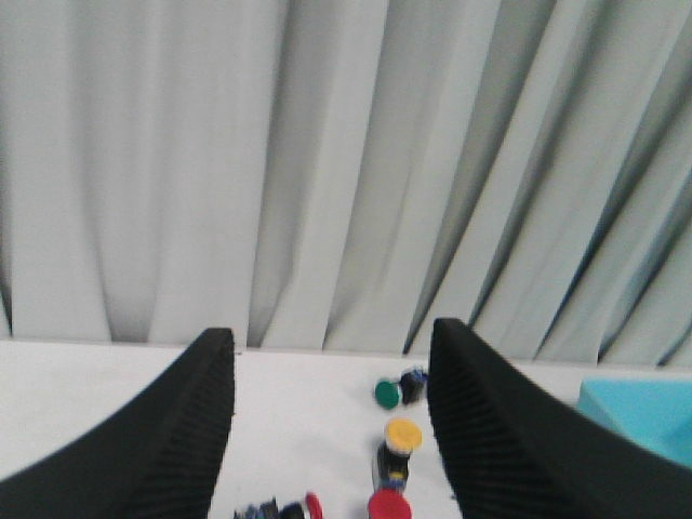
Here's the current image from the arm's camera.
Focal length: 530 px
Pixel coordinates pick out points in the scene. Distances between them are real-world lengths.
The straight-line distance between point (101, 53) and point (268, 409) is 0.432 meters.
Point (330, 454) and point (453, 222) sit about 0.305 meters from each other.
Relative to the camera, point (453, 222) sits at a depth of 0.641 meters.
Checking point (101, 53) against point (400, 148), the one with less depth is point (101, 53).
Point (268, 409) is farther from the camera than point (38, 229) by 0.106 meters.
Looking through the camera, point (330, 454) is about 0.602 meters away.
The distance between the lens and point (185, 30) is 0.500 meters.
